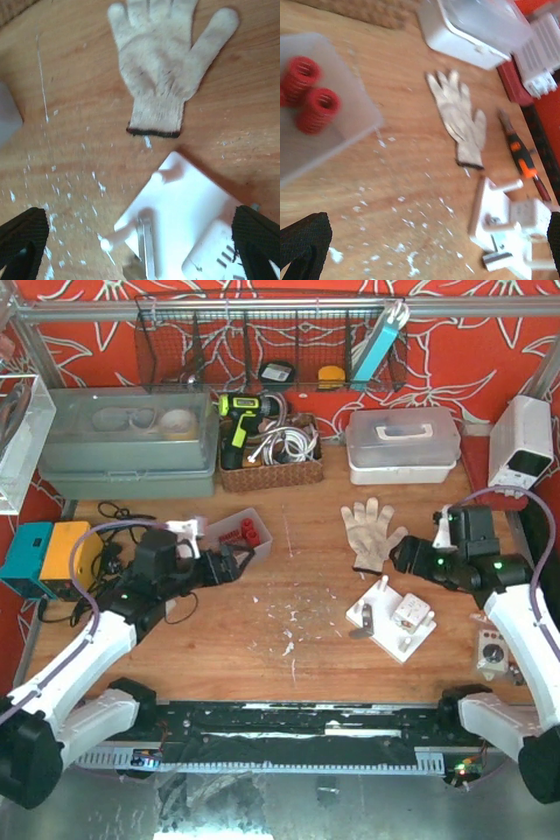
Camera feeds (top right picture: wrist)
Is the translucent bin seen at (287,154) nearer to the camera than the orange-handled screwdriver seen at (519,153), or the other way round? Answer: The translucent bin
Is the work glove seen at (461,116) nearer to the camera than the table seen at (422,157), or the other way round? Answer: The table
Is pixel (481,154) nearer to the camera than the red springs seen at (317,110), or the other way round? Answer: The red springs seen at (317,110)
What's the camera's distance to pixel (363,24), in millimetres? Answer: 382 millimetres
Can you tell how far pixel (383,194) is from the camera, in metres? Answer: 0.288 metres
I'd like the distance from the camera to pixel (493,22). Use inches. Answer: 18.1 inches
